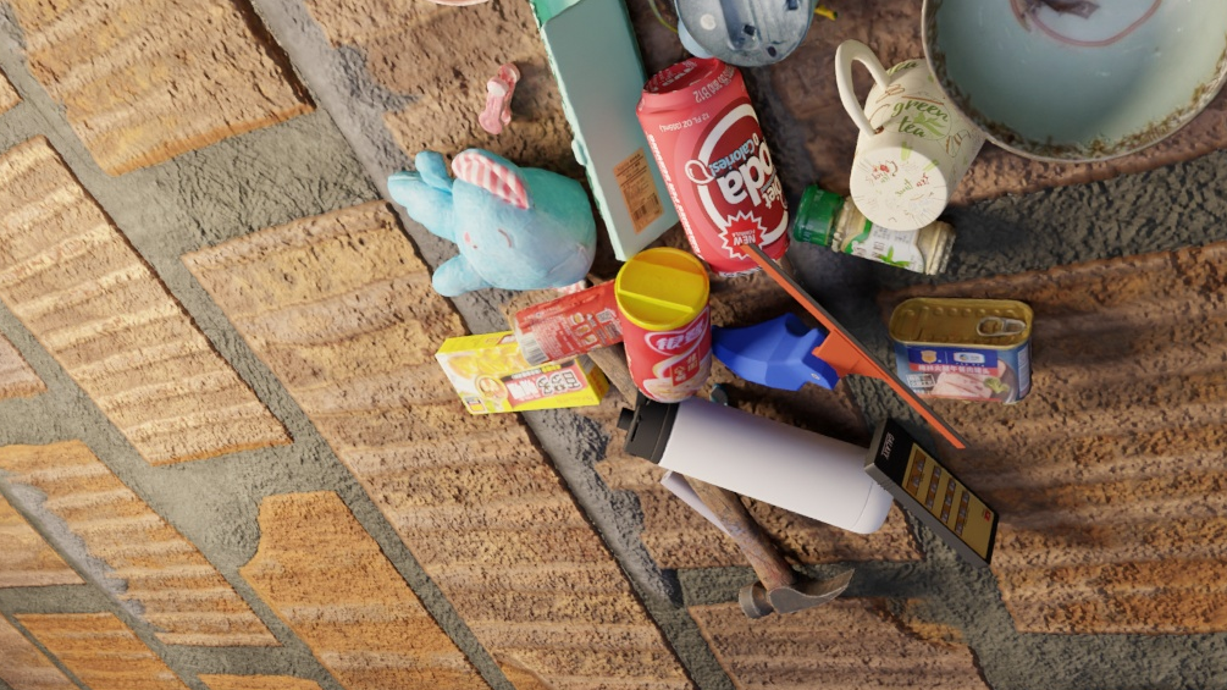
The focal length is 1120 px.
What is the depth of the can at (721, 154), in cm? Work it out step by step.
Opposite edges: (676, 62), (753, 270)
Physical span across the view ≈ 15.4 cm
Apparent span = √((753 - 676)² + (270 - 62)²) = 222 px
Distance from the camera = focal length × physical span / apparent span = 1120 × 15.4 / 222 = 77.7 cm
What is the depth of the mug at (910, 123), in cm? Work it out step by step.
Opposite edges: (911, 59), (911, 230)
Physical span across the view ≈ 10.6 cm
Apparent span = 230 - 59 = 171 px
Distance from the camera = focal length × physical span / apparent span = 1120 × 10.6 / 171 = 69.4 cm
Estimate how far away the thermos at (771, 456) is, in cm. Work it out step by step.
Opposite edges: (623, 413), (892, 504)
Physical span across the view ≈ 23.3 cm
Apparent span = √((892 - 623)² + (504 - 413)²) = 284 px
Distance from the camera = focal length × physical span / apparent span = 1120 × 23.3 / 284 = 91.9 cm
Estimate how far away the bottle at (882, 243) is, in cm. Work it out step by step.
Opposite edges: (797, 209), (950, 255)
Physical span across the view ≈ 11.2 cm
Apparent span = √((950 - 797)² + (255 - 209)²) = 160 px
Distance from the camera = focal length × physical span / apparent span = 1120 × 11.2 / 160 = 78.4 cm
